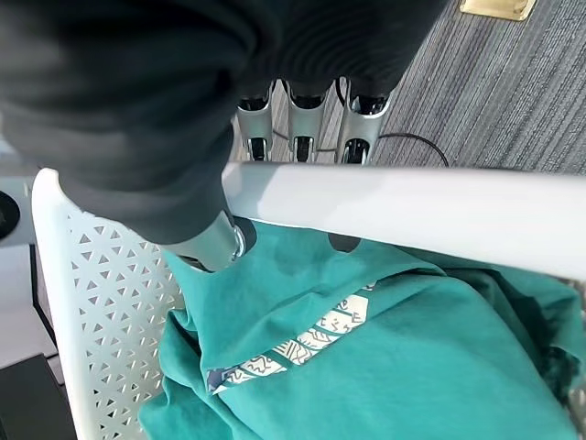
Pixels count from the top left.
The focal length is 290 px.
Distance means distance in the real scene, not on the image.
How far is the spot at pixel [33, 60] to the spot at pixel [363, 298]? Answer: 13.7 centimetres or so.
What is the depth value of the spot at pixel [521, 60]? Answer: 58.1 centimetres or so.
How far does the camera sit from the spot at pixel [508, 177]? Answer: It's roughly 6.4 centimetres from the lens.
Please identify which of the spot at pixel [363, 298] and the spot at pixel [33, 60] is nearest the camera. Answer: The spot at pixel [33, 60] is nearer the lens.
Compare the depth of the spot at pixel [231, 214] and the spot at pixel [449, 348]. Which is farther? Answer: I'd go with the spot at pixel [449, 348].
How far is the spot at pixel [417, 28] from me, looking through this camera? Answer: About 5.9 centimetres from the camera.
